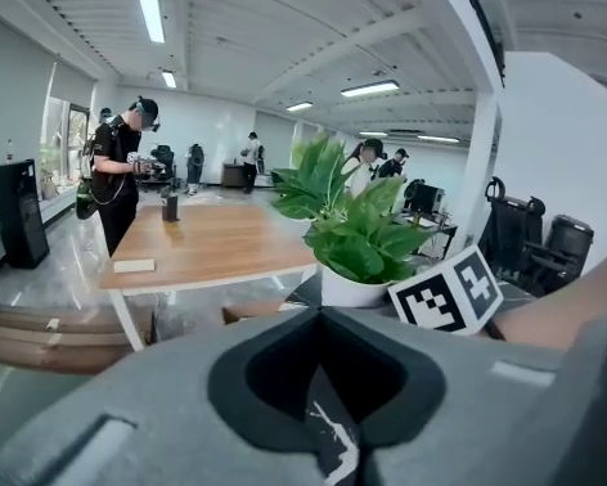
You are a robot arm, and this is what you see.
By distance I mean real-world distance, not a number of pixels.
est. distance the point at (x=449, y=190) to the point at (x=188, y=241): 5.7 m
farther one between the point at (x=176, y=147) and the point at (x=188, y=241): The point at (x=176, y=147)
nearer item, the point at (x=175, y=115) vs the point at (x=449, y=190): The point at (x=175, y=115)
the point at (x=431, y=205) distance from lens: 2.8 m
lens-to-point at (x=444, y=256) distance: 2.1 m
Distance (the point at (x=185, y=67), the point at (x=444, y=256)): 5.1 m
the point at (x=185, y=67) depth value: 2.4 m
